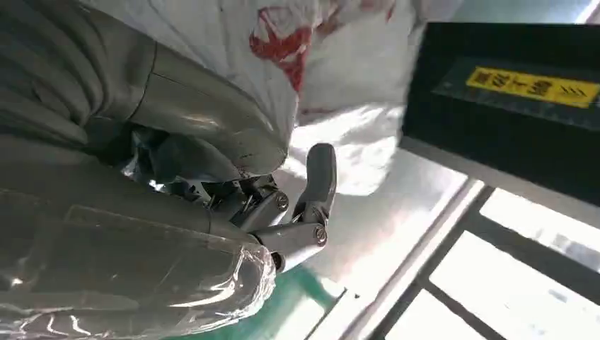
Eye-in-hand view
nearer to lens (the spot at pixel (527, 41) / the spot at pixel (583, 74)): the spot at pixel (583, 74)
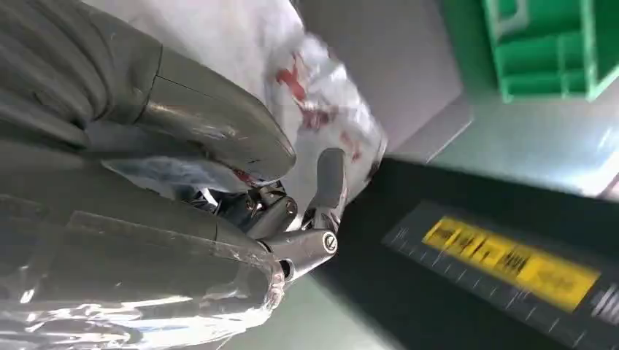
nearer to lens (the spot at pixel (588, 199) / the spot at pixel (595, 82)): the spot at pixel (588, 199)
